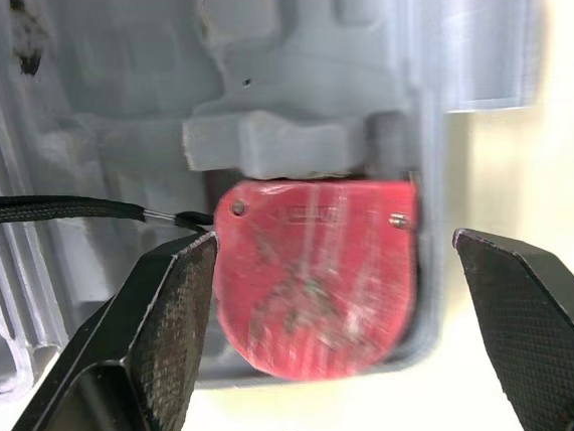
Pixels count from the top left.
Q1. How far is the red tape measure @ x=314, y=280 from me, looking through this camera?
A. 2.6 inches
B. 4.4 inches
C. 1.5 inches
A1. B. 4.4 inches

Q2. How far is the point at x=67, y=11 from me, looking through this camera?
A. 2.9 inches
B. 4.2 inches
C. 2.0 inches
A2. B. 4.2 inches

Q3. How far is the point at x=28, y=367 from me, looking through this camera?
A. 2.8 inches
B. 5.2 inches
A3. B. 5.2 inches

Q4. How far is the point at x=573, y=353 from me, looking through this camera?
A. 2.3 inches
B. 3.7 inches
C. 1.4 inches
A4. A. 2.3 inches

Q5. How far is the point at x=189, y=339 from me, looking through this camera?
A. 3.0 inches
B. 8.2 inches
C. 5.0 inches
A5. A. 3.0 inches

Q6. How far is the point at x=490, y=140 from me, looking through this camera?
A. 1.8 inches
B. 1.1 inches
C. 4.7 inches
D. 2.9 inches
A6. C. 4.7 inches

